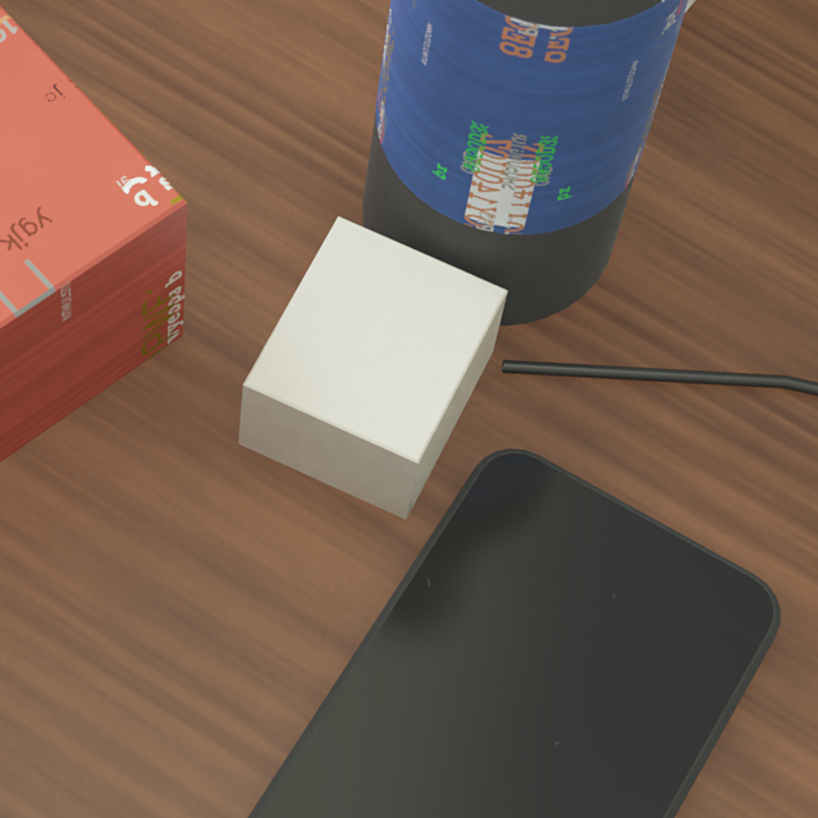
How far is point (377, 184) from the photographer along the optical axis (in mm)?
603

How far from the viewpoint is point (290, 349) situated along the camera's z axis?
0.577m

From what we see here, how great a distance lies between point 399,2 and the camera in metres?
0.548

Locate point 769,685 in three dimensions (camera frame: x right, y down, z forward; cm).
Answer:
(7.8, 6.0, 58.1)

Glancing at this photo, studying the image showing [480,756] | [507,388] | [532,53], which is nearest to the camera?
[532,53]

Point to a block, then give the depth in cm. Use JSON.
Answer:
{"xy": [370, 367], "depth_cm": 57.7}

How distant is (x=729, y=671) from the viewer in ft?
1.880

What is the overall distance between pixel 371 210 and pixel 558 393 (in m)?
0.060

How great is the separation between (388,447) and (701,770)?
3.77 inches

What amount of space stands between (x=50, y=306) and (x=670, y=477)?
0.482 ft

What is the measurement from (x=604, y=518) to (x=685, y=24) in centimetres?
14.3

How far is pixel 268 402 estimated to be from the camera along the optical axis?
57.4 cm

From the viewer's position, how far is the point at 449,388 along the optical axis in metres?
0.576

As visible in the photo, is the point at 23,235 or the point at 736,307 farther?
the point at 736,307

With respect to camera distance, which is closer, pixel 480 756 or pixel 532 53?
pixel 532 53

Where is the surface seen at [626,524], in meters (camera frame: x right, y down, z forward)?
(0.048, 0.025, 0.587)

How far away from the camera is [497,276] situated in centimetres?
59.8

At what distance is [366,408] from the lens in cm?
57.2
